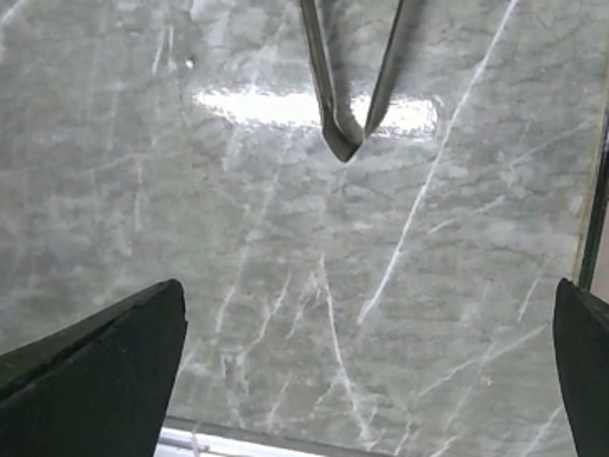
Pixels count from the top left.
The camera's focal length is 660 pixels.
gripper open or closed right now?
It's open, with the fingers wide apart.
What depth does the camera see the table at [92, 72] at (metres)? Use a full sentence.
The distance between the lens and the table at [92, 72] is 0.377 metres.
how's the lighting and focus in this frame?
It's bright enough but a bit soft, with a strong glare streak near the top.
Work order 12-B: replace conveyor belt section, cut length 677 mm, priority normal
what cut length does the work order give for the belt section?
The cut length is 677 mm.
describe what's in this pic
A grey marble-patterned surface with white veins, a V-shaped metal object that looks like tongs at the top, and dark gripper fingers at the lower left and right.
